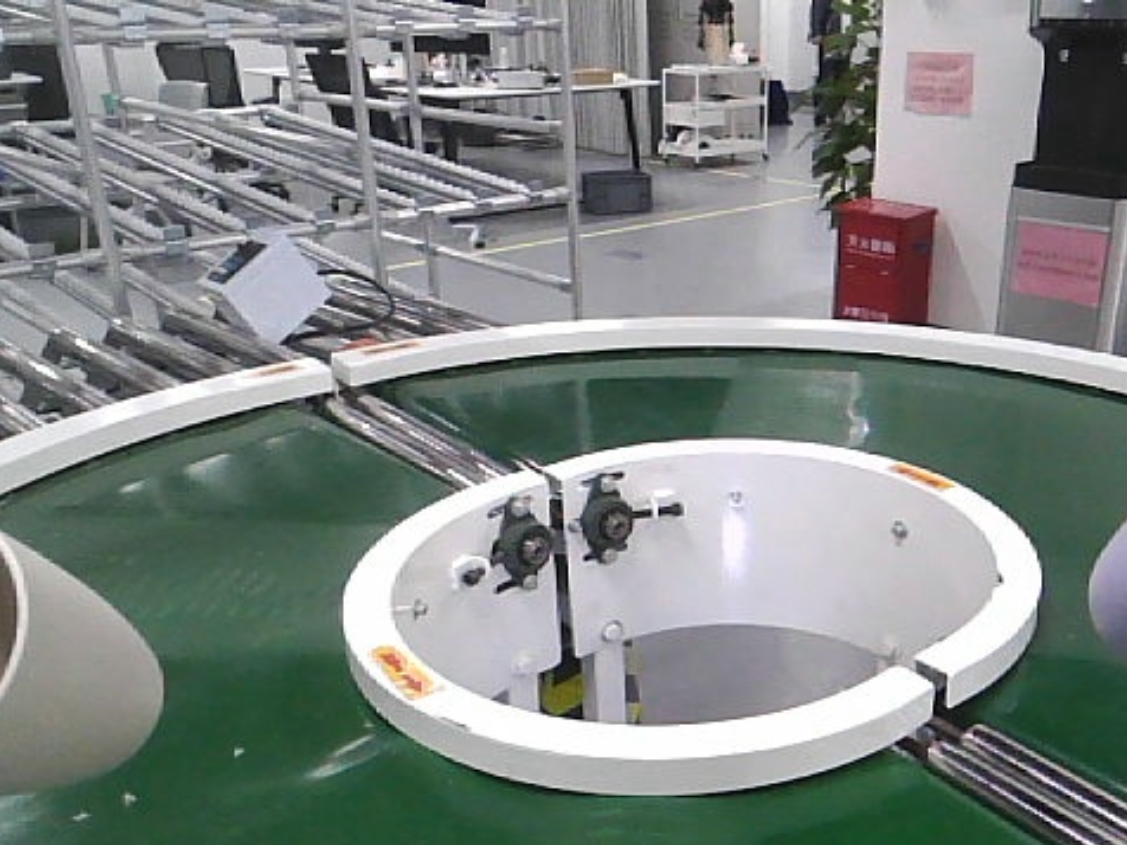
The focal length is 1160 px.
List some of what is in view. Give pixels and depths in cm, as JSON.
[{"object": "black water dispenser", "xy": [1102, 242], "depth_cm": 331.4}, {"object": "white power supply box", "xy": [268, 280], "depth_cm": 199.2}, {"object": "steel roller rack", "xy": [252, 221], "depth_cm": 238.0}]
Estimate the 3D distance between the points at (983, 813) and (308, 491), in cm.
87.9
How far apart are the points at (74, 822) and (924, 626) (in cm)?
82.6
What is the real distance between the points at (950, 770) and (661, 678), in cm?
162.1
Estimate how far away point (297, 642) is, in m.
1.018
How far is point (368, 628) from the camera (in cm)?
96.9
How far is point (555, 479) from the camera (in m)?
1.282
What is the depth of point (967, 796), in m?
0.840
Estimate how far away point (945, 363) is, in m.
1.754
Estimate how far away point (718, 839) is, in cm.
79.0
